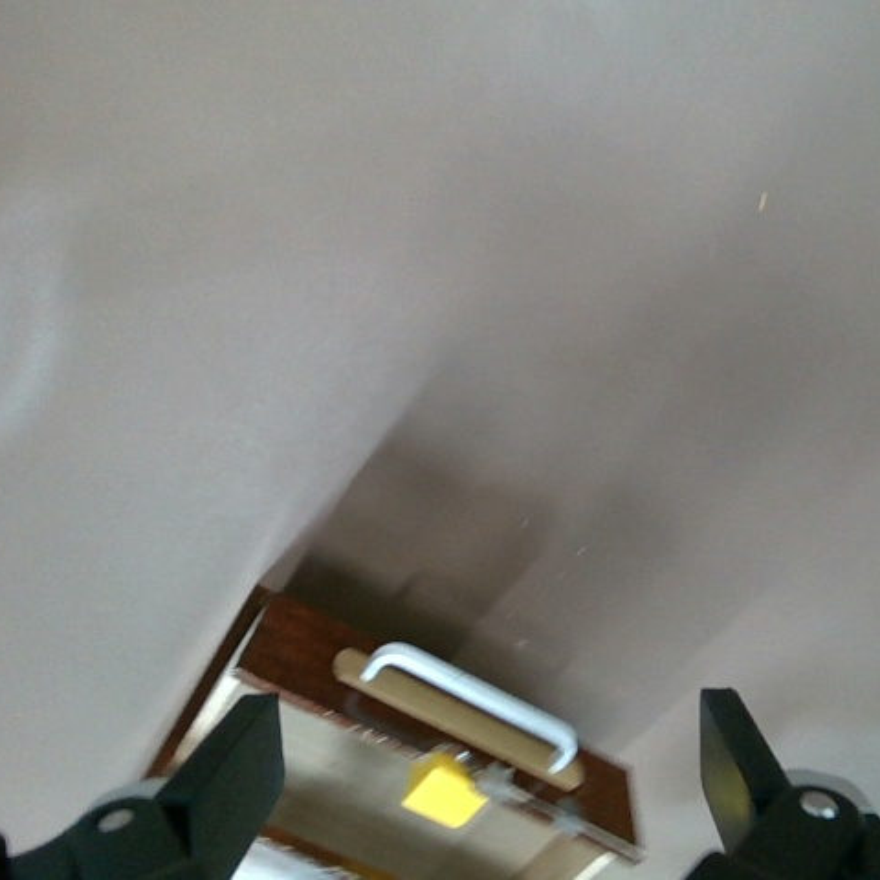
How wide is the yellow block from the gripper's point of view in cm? About 5.6 centimeters.
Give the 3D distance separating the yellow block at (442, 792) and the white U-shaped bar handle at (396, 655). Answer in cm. Estimated: 11.6 centimeters.
